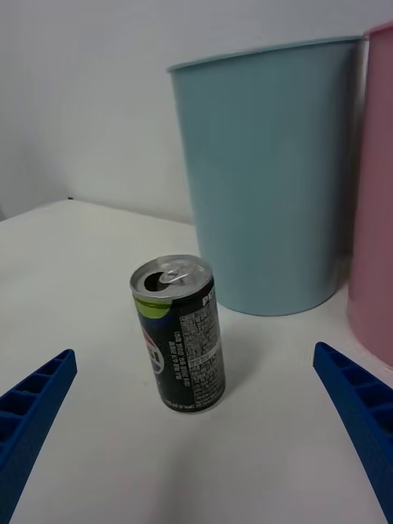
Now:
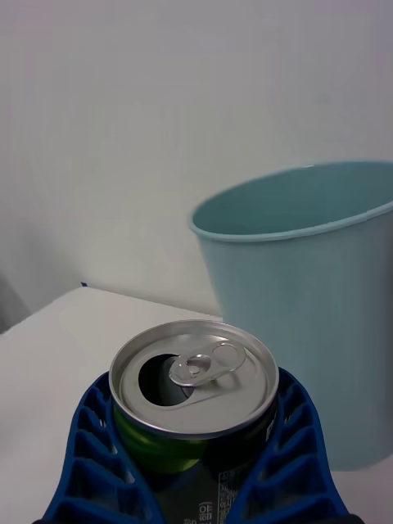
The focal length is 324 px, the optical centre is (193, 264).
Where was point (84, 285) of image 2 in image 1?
[70, 198]
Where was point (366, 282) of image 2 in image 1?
[302, 113]
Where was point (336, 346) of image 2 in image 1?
[273, 178]
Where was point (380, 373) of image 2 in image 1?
[309, 217]
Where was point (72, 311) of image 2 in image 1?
[55, 215]
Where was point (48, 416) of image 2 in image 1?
[21, 279]
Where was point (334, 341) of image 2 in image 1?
[272, 172]
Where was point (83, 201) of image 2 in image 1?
[78, 105]
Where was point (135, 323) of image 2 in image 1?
[113, 225]
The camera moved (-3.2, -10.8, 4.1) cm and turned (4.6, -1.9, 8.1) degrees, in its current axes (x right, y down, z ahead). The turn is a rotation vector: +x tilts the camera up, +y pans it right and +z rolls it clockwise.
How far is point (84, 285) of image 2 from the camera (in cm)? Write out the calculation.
Match in image 1: (70, 198)
Lens distortion: small
Corrected for the turn = (70, 198) rotated by (-4.6, 1.9, -8.1) degrees = (77, 242)
Disparity in y = 242 − 285 = -43 px
Pixels from centre = 242 − 264 = -22 px
Depth = (focal length × move down − pixels from centre × move ahead) / disparity = (324 × (-10.8) − (-22) × 4.1) / (-43) = (-3499.2 − (-90.2)) / (-43) = -3409 / (-43) = 79.3 cm
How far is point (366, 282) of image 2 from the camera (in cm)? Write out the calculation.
Match in image 1: (302, 113)
Lens distortion: small
Corrected for the turn = (302, 113) rotated by (-4.6, 1.9, -8.1) degrees = (290, 128)
Disparity in y = 128 − 282 = -154 px
Pixels from centre = 128 − 264 = -136 px
Depth = (focal length × move down − pixels from centre × move ahead) / disparity = (324 × (-10.8) − (-136) × 4.1) / (-154) = (-3499.2 − (-557.6)) / (-154) = -2941.6 / (-154) = 19.1 cm
